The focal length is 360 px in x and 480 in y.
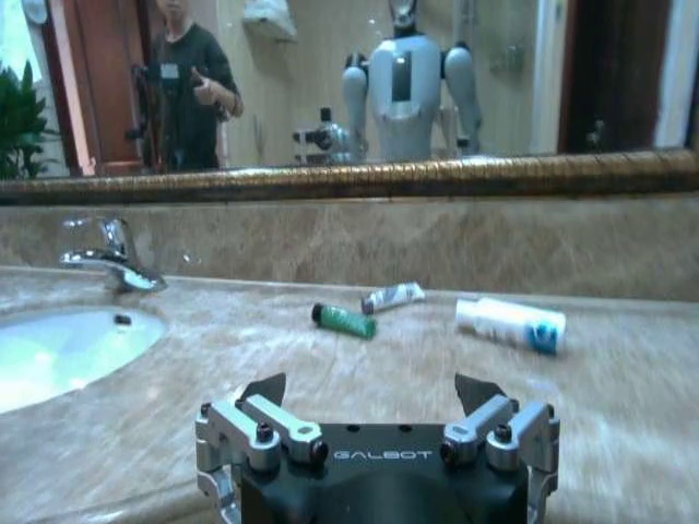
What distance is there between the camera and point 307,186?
2.248 ft

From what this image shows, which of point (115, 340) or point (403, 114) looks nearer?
point (115, 340)

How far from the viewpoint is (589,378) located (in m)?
0.405

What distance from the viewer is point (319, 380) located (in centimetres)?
43.6

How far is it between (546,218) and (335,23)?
245.8 centimetres

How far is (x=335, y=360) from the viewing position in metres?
0.471

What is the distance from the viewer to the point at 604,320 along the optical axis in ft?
1.686

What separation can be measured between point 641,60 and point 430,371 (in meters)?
1.074

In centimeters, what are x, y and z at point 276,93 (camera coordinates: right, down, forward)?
(-56.5, -97.9, 264.0)

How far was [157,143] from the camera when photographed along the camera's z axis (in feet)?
5.139

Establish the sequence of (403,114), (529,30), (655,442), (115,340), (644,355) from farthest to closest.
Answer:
(529,30), (403,114), (115,340), (644,355), (655,442)

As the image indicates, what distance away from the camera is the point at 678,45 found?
77.2 cm

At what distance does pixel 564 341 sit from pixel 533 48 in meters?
2.403

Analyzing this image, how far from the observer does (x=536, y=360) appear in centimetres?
44.4

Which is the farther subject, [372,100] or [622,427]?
[372,100]

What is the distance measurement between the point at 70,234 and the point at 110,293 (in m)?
0.276

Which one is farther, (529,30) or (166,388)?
(529,30)

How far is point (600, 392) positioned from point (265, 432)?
0.399 meters

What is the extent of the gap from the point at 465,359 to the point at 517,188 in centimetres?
25.7

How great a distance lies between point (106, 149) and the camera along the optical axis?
7.140 feet

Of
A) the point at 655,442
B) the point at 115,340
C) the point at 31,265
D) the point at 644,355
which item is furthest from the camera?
the point at 31,265

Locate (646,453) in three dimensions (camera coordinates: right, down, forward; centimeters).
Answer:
(25.8, 12.2, 31.2)

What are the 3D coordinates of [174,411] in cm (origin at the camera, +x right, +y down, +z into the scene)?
(-19.9, 11.9, 39.5)
